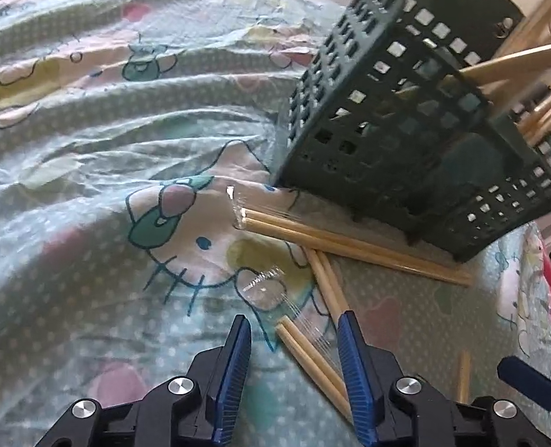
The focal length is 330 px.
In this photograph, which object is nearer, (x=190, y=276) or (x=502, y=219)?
(x=190, y=276)

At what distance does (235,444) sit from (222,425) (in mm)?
44

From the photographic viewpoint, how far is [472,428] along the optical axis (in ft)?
0.192

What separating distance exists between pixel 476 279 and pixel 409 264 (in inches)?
3.74

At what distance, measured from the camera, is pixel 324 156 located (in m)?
0.160

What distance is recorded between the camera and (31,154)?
0.117 meters

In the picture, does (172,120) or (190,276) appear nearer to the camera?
(190,276)

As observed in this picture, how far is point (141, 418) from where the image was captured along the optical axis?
0.062 meters

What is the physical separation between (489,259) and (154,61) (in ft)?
1.054

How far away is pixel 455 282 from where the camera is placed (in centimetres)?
21.2

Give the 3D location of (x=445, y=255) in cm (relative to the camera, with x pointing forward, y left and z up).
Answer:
(22.5, -13.0, -2.3)

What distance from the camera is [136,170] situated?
0.139 m

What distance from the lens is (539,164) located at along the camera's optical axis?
142 millimetres

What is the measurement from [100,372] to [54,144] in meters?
0.105

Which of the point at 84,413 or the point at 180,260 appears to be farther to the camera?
the point at 180,260

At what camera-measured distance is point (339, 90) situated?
0.128 meters

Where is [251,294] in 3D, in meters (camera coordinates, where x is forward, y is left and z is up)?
(0.136, 0.010, -0.030)

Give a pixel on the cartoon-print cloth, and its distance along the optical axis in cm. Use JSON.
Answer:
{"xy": [26, 150], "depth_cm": 11.7}
